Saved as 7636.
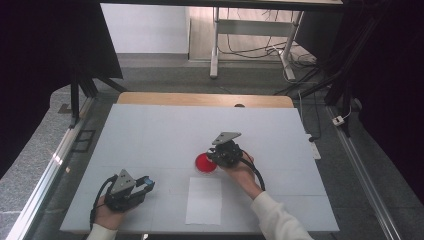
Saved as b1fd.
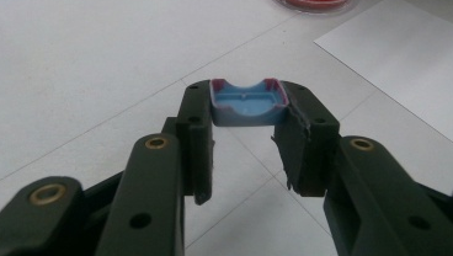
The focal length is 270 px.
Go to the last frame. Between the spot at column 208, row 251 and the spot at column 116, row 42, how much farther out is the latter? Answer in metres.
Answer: 0.080
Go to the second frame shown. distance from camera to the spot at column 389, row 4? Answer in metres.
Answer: 0.234
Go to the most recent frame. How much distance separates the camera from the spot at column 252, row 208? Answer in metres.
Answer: 0.138
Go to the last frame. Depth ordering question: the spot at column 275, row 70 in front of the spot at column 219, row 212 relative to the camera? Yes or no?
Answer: no
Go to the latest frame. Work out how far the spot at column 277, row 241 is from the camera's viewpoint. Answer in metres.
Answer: 0.129
